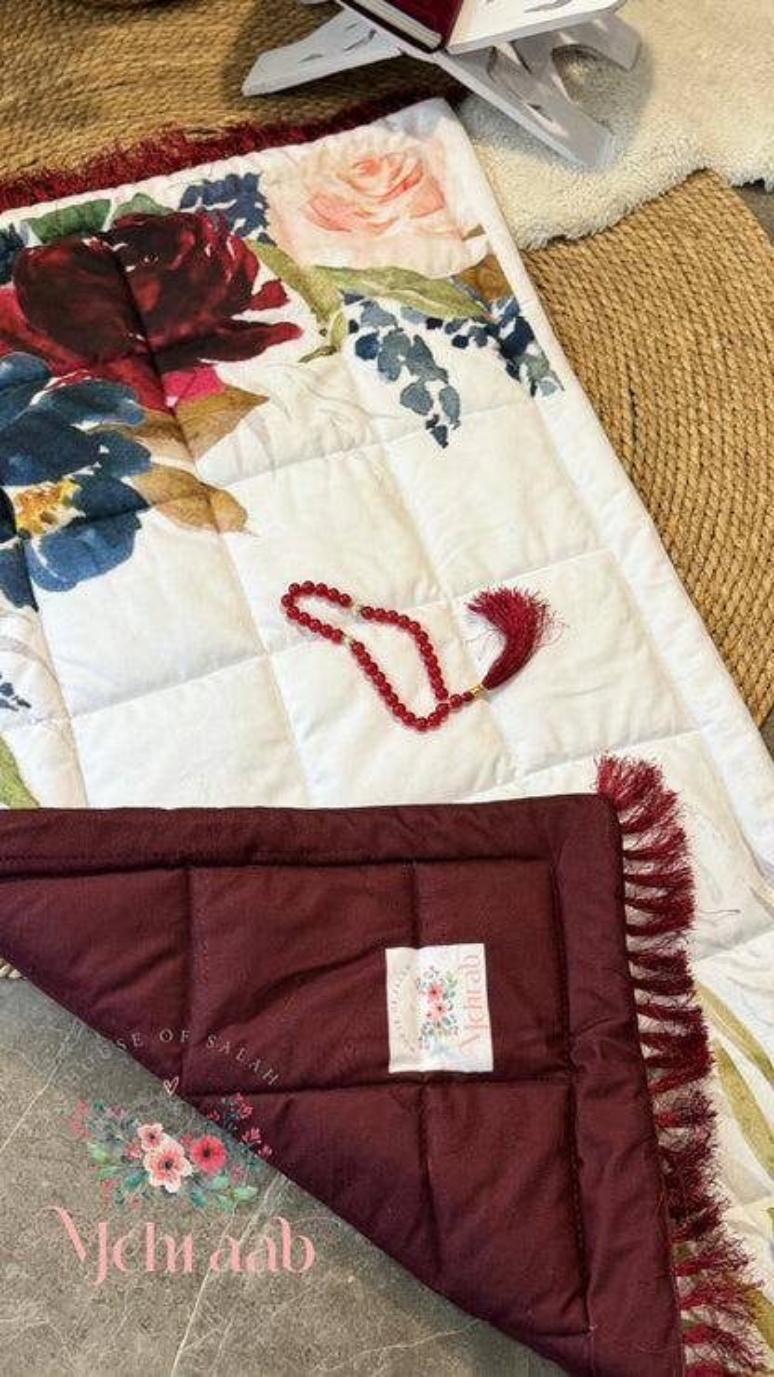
1. 0.04m of clearance, enough for the white fabric label?
No.
2. What's the minimum gripper opening that fits around the tasbih bead strand?
0.07m.
3. how wide is the red tassel near (514, 628), more than 0.03m?
Yes.
4. Range to the red tassel near (514, 628)?
1.47m.
5. Give me the depth of the white fabric label.
1.32m.
6. How far back from the lens is the tasbih bead strand?
1.49m.
